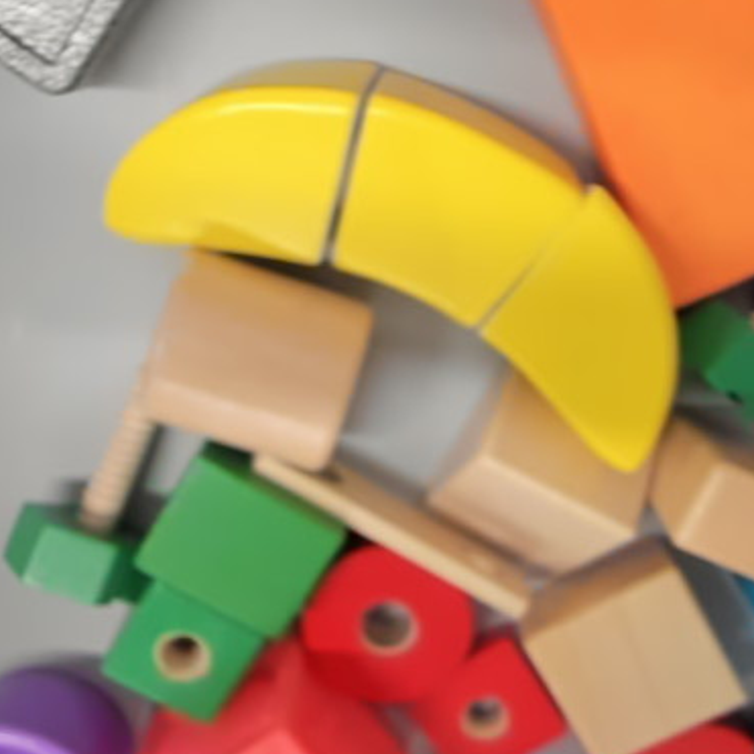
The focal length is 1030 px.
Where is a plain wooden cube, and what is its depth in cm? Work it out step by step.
Location: (620, 643)
Edges: (584, 570), (668, 737)
Apparent size = sqrt((668 - 584)^2 + (737 - 570)^2) = 187 px
Physical size ≈ 5.0 cm
Distance = focal length * physical size / apparent size = 1030 * 5.0 / 187 = 27.5 cm
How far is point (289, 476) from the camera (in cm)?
25.2
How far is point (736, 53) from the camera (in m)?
0.224
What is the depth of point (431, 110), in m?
0.216
